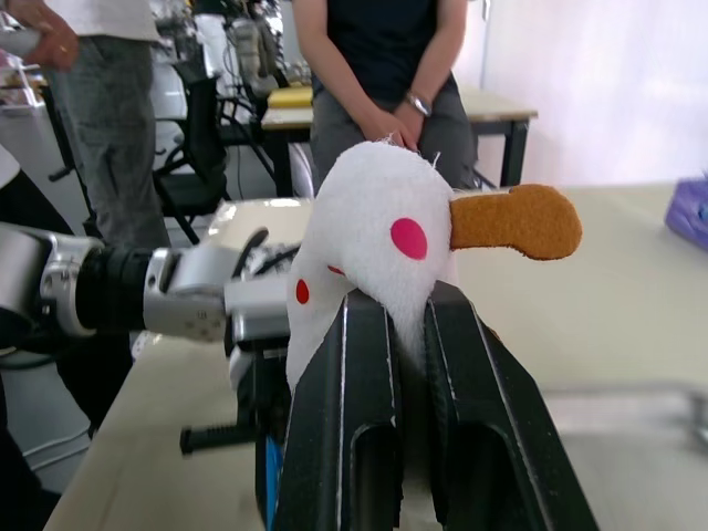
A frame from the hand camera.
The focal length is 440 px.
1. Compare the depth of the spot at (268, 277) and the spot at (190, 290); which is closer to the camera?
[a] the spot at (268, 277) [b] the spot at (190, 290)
a
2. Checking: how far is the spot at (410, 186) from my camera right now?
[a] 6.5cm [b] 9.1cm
b
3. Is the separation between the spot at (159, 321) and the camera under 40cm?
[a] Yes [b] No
a
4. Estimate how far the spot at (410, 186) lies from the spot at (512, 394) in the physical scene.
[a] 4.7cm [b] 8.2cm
a
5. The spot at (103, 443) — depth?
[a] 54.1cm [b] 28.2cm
b
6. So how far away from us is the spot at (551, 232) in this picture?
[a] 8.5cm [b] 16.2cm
a
